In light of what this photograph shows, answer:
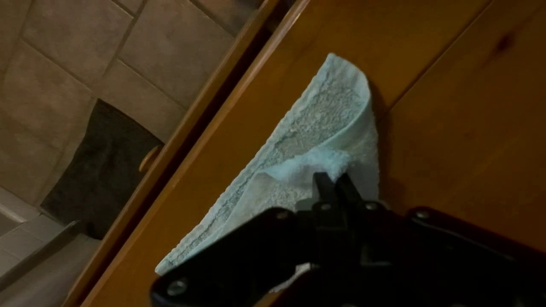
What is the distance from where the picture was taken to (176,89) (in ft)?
3.878

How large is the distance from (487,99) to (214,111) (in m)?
0.251

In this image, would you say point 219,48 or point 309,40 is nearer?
point 309,40

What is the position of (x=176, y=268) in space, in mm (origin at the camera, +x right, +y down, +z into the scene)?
(-29, 33, 92)

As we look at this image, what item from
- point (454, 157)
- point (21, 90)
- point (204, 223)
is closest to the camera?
point (454, 157)

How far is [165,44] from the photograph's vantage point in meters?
1.136

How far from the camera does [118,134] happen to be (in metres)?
1.259

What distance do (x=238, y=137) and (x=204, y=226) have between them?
7.3 centimetres

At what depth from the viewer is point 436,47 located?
0.634 ft

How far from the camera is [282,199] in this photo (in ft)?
0.708

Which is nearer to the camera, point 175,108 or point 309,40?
point 309,40

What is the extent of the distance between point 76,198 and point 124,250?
4.385 ft

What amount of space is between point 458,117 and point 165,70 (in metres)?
1.133

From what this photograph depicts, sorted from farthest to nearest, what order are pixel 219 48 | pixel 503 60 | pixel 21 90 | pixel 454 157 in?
pixel 21 90 → pixel 219 48 → pixel 454 157 → pixel 503 60

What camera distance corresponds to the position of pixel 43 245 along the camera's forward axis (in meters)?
1.177

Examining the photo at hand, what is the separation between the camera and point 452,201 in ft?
0.741

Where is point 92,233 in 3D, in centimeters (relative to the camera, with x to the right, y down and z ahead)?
(-82.0, 34.6, 140.4)

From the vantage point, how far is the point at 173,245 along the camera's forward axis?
0.262m

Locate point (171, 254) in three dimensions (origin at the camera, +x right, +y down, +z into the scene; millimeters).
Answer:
(-84, 79, 252)

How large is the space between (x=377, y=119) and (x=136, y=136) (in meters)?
1.214

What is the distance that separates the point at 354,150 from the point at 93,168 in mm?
1394

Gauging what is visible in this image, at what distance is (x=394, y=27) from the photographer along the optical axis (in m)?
0.191

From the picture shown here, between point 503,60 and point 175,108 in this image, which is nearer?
point 503,60
